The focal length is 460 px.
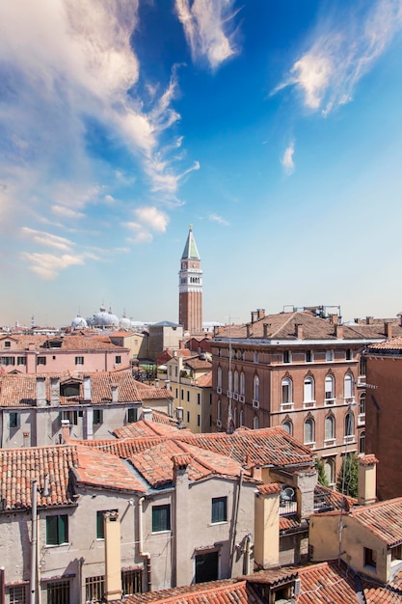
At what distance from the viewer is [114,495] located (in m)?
9.80

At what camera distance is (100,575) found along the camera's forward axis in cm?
977

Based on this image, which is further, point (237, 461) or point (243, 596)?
point (237, 461)

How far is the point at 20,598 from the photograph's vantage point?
932 centimetres

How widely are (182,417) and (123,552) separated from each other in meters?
28.1

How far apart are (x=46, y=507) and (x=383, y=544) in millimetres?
6962

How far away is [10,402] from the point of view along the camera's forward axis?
2141 cm

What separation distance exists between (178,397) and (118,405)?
16931 mm

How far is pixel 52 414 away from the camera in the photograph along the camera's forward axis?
71.2 ft

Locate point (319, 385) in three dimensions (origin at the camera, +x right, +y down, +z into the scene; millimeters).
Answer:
(7083, 4981, 27688)

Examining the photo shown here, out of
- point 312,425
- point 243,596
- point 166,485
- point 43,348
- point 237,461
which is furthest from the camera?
point 43,348

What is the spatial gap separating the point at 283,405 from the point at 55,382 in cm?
1272

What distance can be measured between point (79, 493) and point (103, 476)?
33.6 inches

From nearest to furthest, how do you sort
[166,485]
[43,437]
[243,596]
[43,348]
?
[243,596] → [166,485] → [43,437] → [43,348]

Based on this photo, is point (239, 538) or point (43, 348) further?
point (43, 348)

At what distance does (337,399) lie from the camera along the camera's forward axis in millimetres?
28359

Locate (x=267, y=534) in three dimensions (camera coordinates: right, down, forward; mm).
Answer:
(1512, 5271, 10539)

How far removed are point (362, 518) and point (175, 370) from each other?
29.8 m

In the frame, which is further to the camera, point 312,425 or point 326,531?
point 312,425

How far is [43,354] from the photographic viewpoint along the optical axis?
39.8 m

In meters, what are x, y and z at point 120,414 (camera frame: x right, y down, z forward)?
(-3.87, 5.44, 22.44)

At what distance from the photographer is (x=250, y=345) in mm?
28578

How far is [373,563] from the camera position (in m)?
10.0
